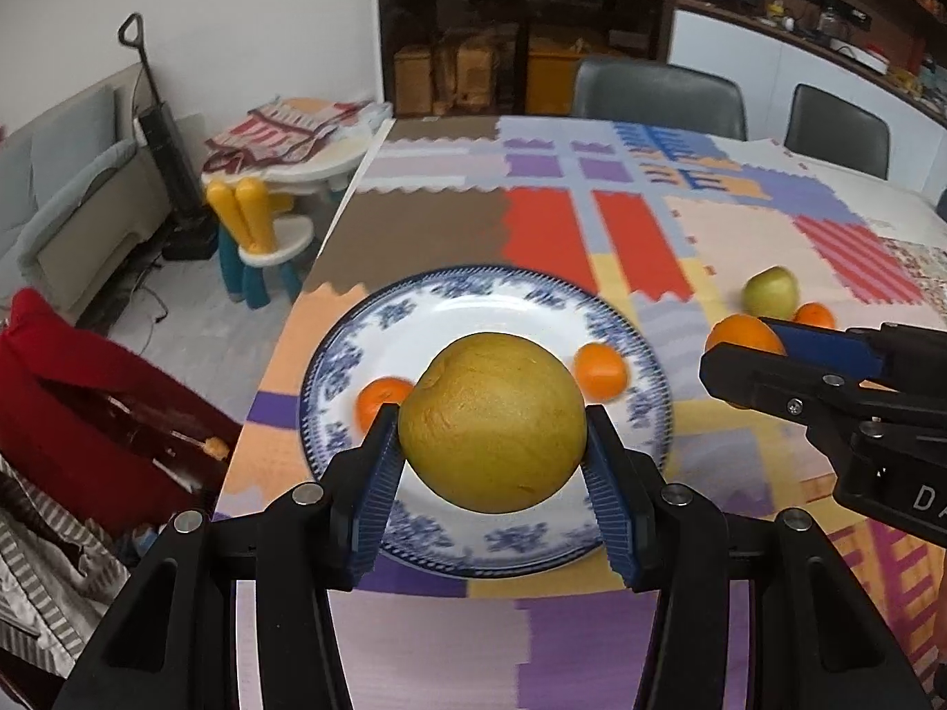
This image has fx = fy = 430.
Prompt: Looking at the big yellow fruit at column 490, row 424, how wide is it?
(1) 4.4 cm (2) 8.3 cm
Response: (1) 4.4 cm

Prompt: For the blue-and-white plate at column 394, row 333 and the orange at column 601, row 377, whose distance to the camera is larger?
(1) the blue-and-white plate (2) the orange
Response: (1) the blue-and-white plate

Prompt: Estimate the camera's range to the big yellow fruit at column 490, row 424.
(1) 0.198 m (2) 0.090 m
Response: (2) 0.090 m

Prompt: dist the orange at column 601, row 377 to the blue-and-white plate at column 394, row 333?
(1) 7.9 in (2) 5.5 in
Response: (2) 5.5 in

